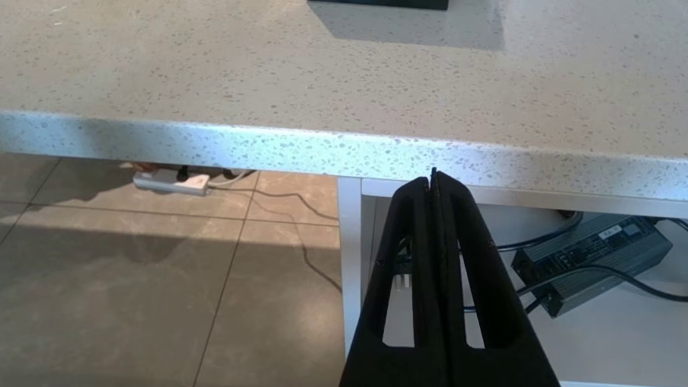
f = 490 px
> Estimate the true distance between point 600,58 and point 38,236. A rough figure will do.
Best guess: 1.6 m.
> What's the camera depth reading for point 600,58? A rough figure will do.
I'd estimate 0.4 m.
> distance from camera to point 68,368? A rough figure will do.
1.2 m, roughly.
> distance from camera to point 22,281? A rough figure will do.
I'd say 1.4 m.
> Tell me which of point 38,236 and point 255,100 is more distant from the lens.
Point 38,236, by depth.
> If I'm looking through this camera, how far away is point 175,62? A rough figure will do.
I'd estimate 0.4 m.
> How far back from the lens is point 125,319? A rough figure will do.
Roughly 1.3 m.
